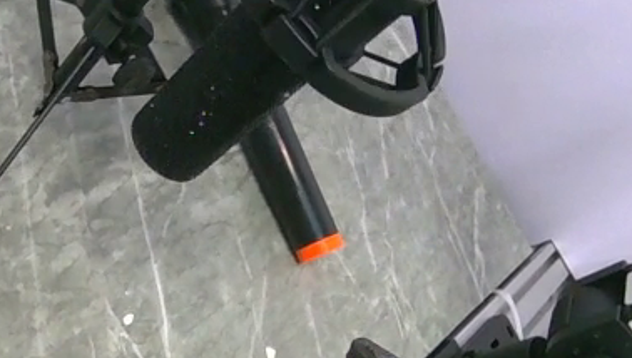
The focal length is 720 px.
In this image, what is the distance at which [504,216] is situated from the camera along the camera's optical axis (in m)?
0.789

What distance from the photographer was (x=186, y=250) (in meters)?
0.439

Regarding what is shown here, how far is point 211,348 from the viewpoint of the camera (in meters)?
0.419

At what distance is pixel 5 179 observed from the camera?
0.365 metres

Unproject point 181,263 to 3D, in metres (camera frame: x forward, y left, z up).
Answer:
(0.431, 0.082, -0.051)

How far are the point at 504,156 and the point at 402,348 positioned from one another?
1.139 ft

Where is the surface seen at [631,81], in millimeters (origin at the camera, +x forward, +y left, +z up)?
(765, -293, 89)

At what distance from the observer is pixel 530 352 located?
0.552m

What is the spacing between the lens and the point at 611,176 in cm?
79.4

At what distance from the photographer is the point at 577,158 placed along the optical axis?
2.646 ft

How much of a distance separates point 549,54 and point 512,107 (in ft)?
0.206

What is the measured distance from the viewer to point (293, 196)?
501mm

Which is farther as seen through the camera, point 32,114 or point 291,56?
point 32,114

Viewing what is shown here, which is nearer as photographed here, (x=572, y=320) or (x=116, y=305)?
(x=116, y=305)

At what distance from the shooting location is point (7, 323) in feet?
1.078

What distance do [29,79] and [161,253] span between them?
128mm

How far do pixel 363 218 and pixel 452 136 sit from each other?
22.3cm

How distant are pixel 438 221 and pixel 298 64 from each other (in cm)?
47.1

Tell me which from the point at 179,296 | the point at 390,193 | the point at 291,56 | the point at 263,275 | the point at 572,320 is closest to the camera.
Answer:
the point at 291,56

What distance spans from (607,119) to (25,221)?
0.610m

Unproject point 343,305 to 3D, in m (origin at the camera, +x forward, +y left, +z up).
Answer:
(0.530, -0.019, -0.092)

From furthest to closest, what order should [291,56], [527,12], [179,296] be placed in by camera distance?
[527,12], [179,296], [291,56]

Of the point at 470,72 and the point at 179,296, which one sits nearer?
the point at 179,296
